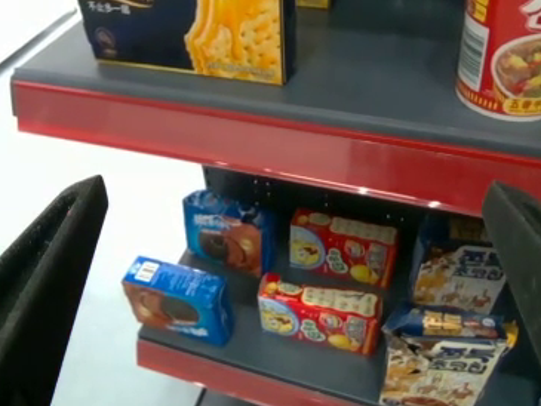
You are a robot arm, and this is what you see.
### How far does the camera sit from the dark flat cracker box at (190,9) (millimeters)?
Somewhere near 334 millimeters.

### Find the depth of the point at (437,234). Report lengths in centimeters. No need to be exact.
Estimated at 58 centimeters.

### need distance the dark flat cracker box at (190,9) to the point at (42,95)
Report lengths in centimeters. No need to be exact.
Looks like 15 centimeters.

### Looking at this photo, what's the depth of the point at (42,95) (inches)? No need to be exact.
About 15 inches.

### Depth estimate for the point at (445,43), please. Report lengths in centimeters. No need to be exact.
Estimated at 39 centimeters.

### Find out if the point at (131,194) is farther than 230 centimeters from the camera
No

